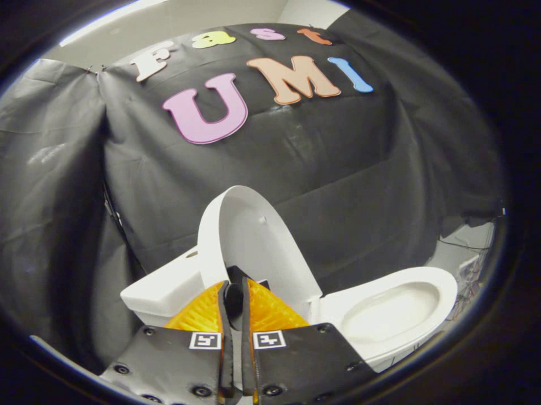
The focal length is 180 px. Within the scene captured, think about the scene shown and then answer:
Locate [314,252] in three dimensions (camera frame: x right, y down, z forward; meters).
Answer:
(0.169, 0.210, 0.650)

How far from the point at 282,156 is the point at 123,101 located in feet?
2.391

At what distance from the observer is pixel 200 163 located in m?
0.562

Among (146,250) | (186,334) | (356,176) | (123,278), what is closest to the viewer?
(186,334)

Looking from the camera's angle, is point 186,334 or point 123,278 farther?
point 123,278

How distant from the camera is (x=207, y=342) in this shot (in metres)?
0.051

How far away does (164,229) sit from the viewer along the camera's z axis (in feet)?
1.774

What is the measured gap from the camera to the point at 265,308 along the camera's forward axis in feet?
0.299

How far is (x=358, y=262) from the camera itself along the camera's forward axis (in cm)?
68.5

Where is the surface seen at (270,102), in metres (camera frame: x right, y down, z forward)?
(0.018, -0.418, 0.581)

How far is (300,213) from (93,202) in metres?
0.710

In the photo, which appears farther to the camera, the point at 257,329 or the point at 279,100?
the point at 279,100

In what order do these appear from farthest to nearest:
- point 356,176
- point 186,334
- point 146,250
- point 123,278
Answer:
point 356,176, point 146,250, point 123,278, point 186,334

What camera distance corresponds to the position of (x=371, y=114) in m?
0.653

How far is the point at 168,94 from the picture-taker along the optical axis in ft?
1.700

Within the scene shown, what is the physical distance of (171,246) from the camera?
548 mm

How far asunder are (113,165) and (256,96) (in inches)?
23.74

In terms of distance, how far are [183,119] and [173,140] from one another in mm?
99

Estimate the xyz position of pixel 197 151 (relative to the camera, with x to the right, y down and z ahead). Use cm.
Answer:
(-23.6, -19.8, 55.8)

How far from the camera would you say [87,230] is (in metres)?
0.339

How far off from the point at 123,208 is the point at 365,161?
93.7cm

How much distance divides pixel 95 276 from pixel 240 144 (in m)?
0.684

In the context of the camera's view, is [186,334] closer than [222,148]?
Yes
